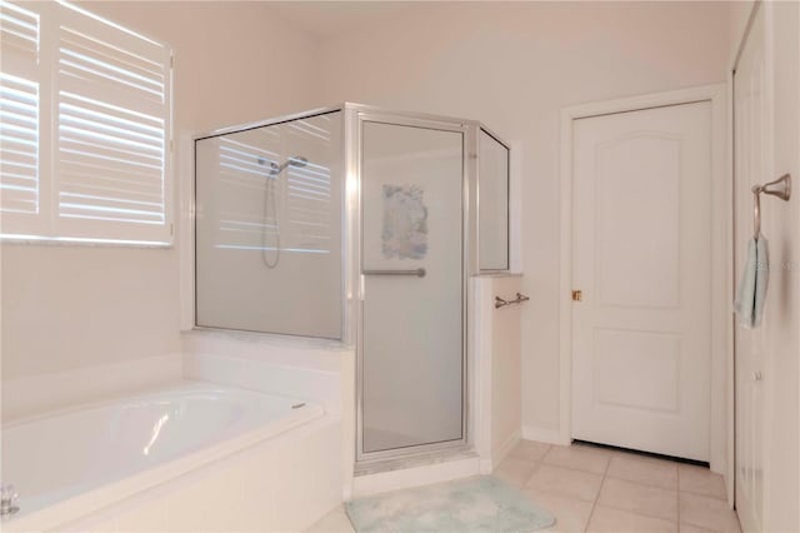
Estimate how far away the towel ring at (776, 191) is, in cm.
125.5
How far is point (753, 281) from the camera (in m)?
1.284
